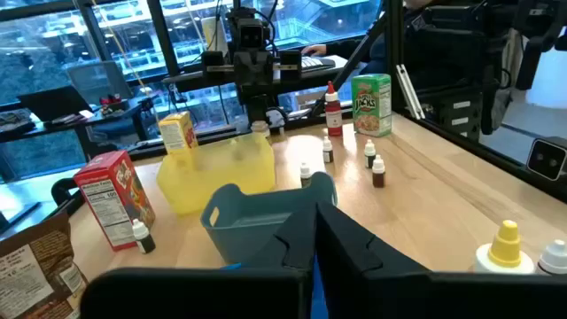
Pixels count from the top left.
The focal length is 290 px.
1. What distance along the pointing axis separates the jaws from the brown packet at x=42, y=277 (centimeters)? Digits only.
11.8
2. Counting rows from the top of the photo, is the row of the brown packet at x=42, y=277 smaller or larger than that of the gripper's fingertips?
larger
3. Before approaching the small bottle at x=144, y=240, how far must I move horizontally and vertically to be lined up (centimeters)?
19.7 to the left; 16.9 down
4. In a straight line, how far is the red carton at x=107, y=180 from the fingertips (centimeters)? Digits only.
34.0
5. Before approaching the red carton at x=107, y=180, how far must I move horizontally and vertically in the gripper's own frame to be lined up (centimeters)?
23.5 to the left; 8.7 down
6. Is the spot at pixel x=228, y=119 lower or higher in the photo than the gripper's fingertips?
higher
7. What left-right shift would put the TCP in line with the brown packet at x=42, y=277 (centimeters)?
24.2 to the left
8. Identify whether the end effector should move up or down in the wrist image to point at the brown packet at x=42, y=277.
down
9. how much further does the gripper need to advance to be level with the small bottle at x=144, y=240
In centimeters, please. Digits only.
22.0
